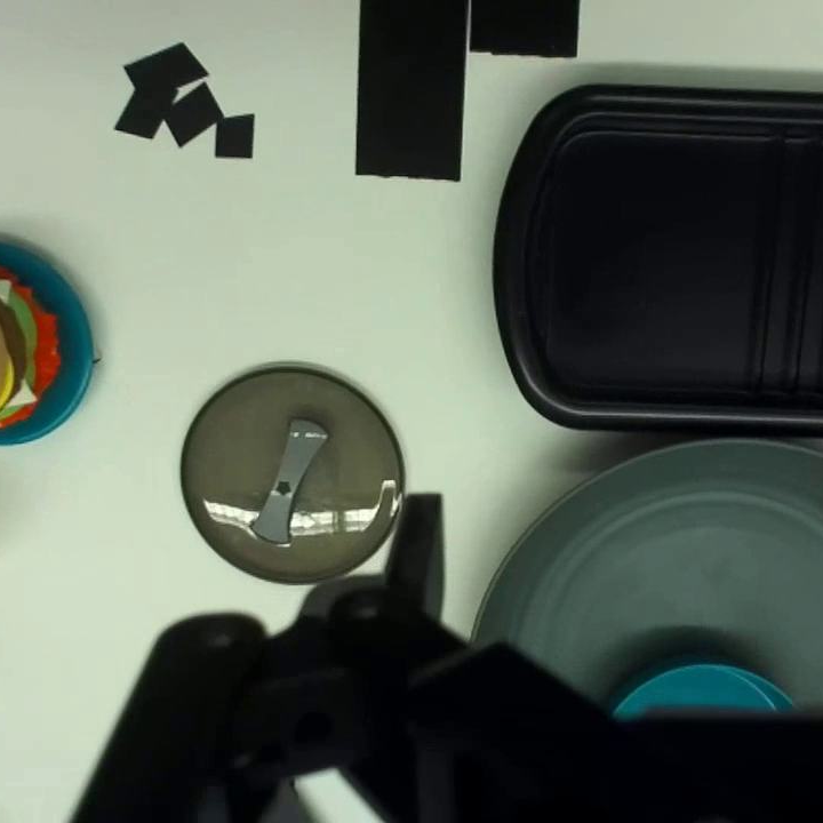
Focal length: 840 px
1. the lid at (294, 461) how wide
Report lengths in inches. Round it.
4 in
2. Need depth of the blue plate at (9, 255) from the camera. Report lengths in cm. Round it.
39 cm
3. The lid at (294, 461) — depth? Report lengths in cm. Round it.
42 cm
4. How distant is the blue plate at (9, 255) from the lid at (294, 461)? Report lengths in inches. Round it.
6 in
